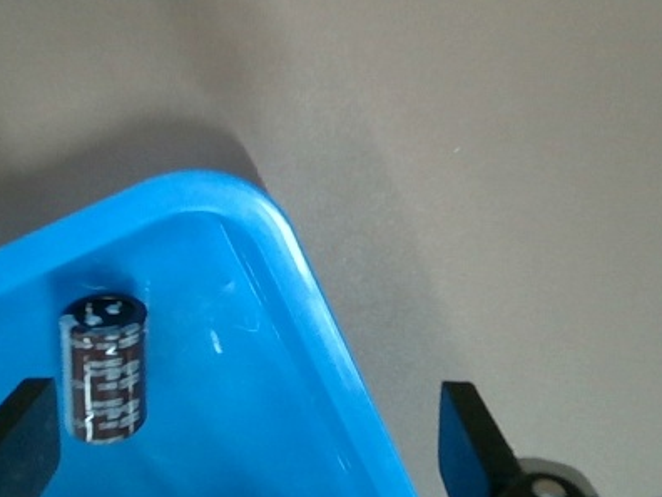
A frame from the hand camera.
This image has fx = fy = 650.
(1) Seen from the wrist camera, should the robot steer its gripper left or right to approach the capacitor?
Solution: left
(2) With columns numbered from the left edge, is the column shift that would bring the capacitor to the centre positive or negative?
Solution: positive
